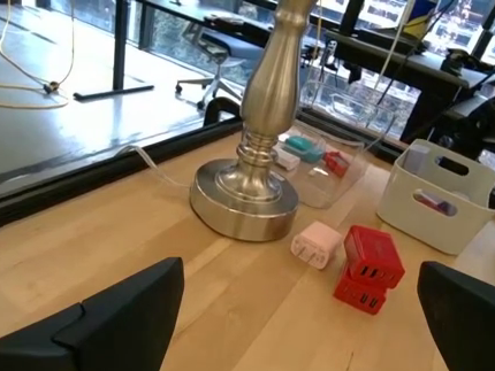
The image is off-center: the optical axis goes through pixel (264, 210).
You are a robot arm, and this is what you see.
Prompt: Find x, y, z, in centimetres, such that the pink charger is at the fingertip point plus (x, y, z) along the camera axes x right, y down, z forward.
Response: (4.4, 1.4, 28.5)

